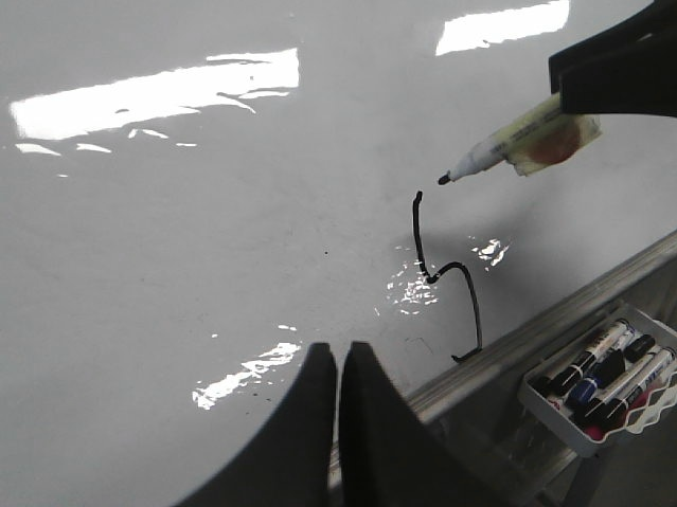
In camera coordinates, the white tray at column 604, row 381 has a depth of 52cm.
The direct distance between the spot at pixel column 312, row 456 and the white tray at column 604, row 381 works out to 53cm.
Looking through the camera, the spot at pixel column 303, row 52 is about 32cm away.
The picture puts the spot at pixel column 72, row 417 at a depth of 23cm.
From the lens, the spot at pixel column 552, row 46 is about 42cm away.
